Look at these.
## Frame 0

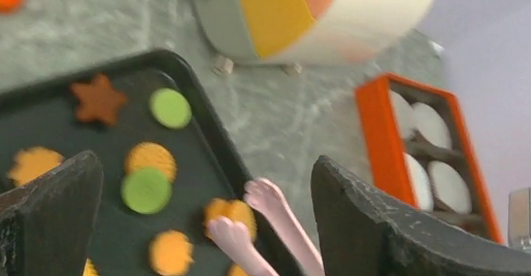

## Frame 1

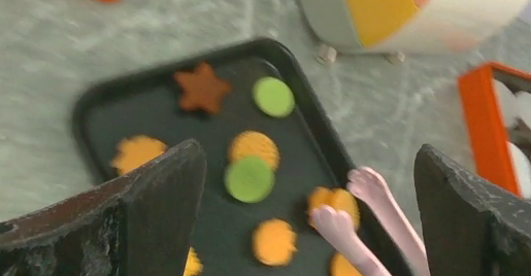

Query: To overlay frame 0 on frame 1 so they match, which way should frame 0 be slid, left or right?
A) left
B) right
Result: B) right
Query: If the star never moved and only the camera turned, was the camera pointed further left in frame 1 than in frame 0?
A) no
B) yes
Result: B) yes
